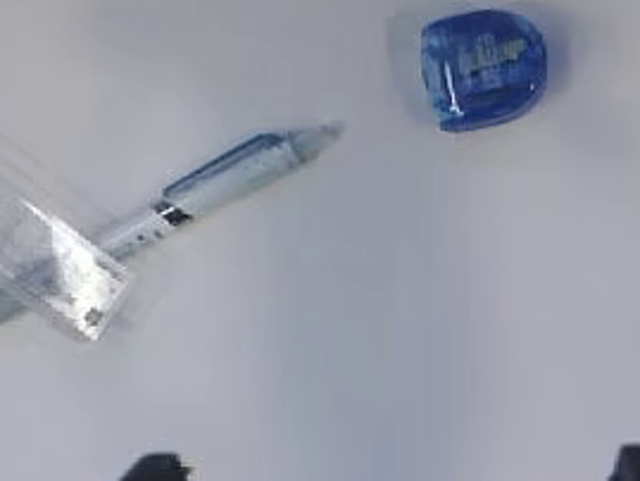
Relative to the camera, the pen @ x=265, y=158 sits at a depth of 39 cm.
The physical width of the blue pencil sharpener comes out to 4 cm.
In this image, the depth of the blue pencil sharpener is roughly 37 cm.
